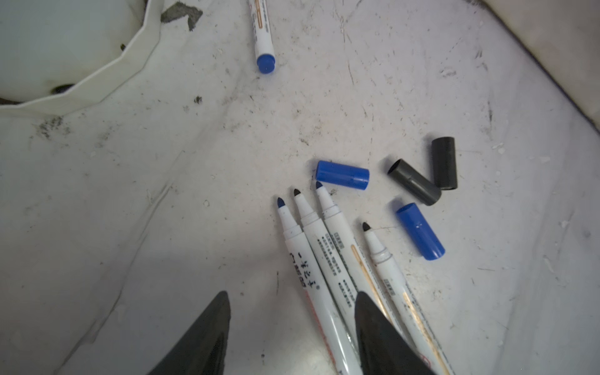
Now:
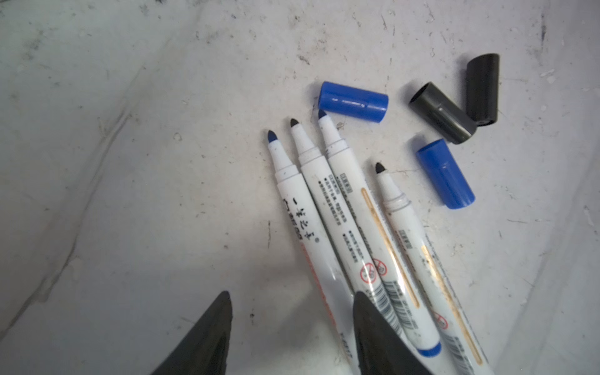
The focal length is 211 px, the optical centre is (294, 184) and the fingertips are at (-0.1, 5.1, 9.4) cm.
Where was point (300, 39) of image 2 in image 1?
[301, 126]
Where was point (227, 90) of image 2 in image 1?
[246, 166]
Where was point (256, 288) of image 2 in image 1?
[266, 330]
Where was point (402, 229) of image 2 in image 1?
[386, 279]
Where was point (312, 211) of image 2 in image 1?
[313, 263]
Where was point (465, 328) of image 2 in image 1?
[445, 368]
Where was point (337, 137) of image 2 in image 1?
[331, 203]
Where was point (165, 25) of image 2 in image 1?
[201, 119]
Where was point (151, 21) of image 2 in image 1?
[190, 117]
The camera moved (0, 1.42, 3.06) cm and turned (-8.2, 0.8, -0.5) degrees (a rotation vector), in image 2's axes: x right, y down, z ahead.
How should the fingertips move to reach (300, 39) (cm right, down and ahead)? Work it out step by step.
Same point in image 1: (301, 126)
Lens distortion: small
Corrected for the turn = (301, 126) rotated by (8.2, -0.8, 0.5) degrees = (299, 92)
Shift in y = 92 − 39 = 53 px
Pixels from centre = 92 − 184 = -92 px
Depth = (focal length × move down − pixels from centre × move ahead) ÷ shift = (211 × 1.42 − (-92) × 3.06) ÷ 53 = (299.62 − (-281.52)) ÷ 53 = 581.14 ÷ 53 = 11.0 cm
Right of the camera ≈ 0.3 cm
Down from the camera ≈ -7.1 cm
Offset = (right, down, depth) − fingertips = (0.3, -7.1, 11.0) − (-0.1, 5.1, 9.4) = (0.4, -12.2, 1.6) cm
Would the fingertips close on that exact spot? no
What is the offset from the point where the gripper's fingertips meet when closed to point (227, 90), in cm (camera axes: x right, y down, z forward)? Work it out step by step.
Same point in image 1: (246, 166)
Lens distortion: small, but non-square pixels can throw off triangulation
Depth by eye ≈ 11.4 cm
Right of the camera ≈ -3.6 cm
Down from the camera ≈ -4.8 cm
Offset = (right, down, depth) − fingertips = (-3.6, -4.8, 11.4) − (-0.1, 5.1, 9.4) = (-3.5, -9.9, 2.0) cm
Would the fingertips close on that exact spot? no
